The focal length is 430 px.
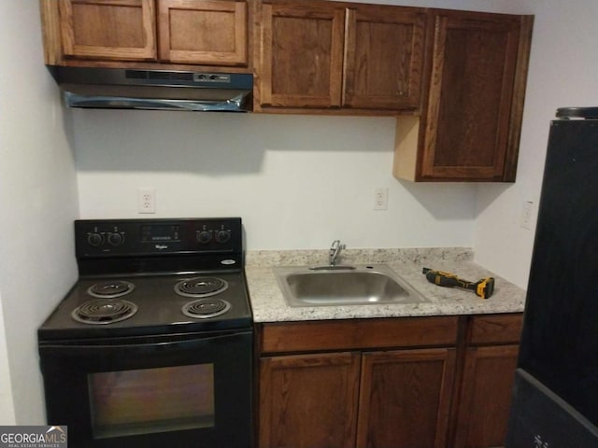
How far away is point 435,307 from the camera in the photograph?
1.73 meters

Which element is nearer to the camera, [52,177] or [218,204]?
[52,177]

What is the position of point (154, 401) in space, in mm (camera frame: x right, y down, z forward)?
(-547, 675, 1612)

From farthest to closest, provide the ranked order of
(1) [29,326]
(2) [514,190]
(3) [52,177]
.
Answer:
(2) [514,190] → (3) [52,177] → (1) [29,326]

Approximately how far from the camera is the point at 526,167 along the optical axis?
6.23ft

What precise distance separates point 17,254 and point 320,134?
138 cm

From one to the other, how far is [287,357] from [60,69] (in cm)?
141

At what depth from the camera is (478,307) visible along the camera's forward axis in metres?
1.75

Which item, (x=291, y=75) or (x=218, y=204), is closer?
(x=291, y=75)

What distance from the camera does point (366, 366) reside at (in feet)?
5.69

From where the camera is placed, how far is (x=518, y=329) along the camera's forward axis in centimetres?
179

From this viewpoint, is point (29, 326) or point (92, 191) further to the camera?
point (92, 191)

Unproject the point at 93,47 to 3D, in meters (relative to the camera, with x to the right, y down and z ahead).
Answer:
(-0.78, -0.68, 1.63)

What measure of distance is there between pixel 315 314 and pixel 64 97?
4.15 feet

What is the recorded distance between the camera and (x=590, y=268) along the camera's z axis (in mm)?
713

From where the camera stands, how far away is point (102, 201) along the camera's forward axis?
201cm

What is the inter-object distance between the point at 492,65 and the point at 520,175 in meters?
0.50

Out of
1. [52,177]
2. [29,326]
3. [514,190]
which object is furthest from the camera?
[514,190]

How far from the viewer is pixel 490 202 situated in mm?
2195

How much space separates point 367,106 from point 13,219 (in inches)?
54.6

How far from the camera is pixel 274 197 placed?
2158mm

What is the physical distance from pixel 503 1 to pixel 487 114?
583mm

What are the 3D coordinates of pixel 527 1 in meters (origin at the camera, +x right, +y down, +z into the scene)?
(1.01, -0.99, 1.89)
